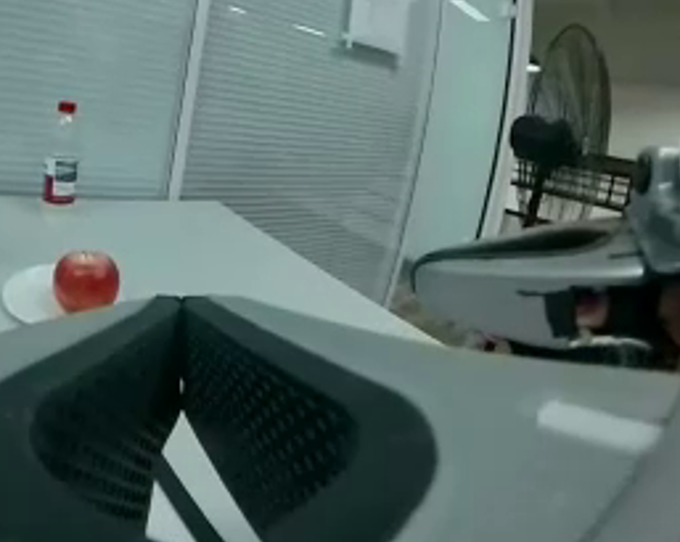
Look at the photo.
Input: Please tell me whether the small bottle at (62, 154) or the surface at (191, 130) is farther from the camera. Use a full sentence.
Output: In terms of distance to the camera, between the small bottle at (62, 154) and the surface at (191, 130) the larger belongs to the surface at (191, 130).
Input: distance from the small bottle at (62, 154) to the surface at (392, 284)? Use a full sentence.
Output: The distance of the small bottle at (62, 154) from the surface at (392, 284) is about 156.6 cm.
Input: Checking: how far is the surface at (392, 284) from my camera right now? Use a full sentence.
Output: The estimated depth of the surface at (392, 284) from the camera is 194.7 cm.
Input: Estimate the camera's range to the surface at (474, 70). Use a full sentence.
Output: The surface at (474, 70) appears at a camera distance of 192.5 cm.
